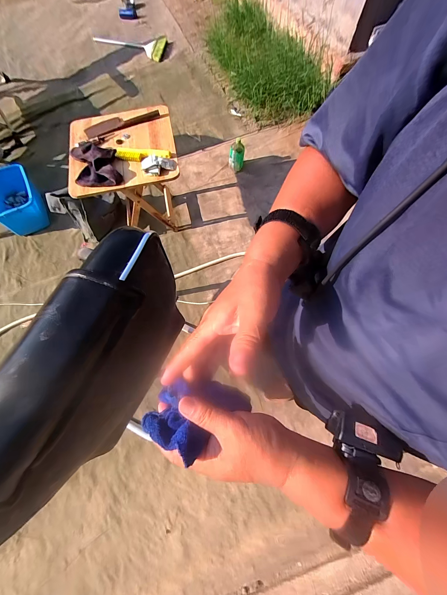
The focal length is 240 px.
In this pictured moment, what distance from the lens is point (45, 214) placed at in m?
1.489

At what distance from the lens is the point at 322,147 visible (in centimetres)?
28.0

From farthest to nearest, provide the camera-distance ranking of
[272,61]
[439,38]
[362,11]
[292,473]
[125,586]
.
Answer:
1. [272,61]
2. [362,11]
3. [125,586]
4. [292,473]
5. [439,38]

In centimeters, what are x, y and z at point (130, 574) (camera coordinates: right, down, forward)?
(-37.4, 110.8, 91.3)

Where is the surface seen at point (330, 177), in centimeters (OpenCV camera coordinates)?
(12.5, -14.0, 29.1)

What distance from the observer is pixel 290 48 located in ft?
5.487

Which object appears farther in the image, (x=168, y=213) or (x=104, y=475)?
(x=168, y=213)

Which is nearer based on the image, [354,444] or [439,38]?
[439,38]

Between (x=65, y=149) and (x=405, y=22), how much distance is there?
2.258m

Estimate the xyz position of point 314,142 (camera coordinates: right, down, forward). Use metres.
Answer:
(0.107, -0.180, 0.292)

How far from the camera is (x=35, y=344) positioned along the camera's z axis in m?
0.263

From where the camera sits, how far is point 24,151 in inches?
70.83

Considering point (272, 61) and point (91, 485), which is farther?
point (272, 61)

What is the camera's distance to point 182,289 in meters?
1.360

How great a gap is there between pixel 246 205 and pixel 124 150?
2.451 feet

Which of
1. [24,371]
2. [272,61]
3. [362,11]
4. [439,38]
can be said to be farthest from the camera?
[272,61]

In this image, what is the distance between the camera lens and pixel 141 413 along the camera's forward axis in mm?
1125

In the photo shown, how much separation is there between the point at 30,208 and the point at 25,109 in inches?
46.92

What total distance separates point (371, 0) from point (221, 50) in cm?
95.7

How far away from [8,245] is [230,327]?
186.6cm

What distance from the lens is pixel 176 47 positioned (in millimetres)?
2062

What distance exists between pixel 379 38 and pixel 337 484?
38.1 centimetres

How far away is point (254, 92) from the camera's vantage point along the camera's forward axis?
1.624 m
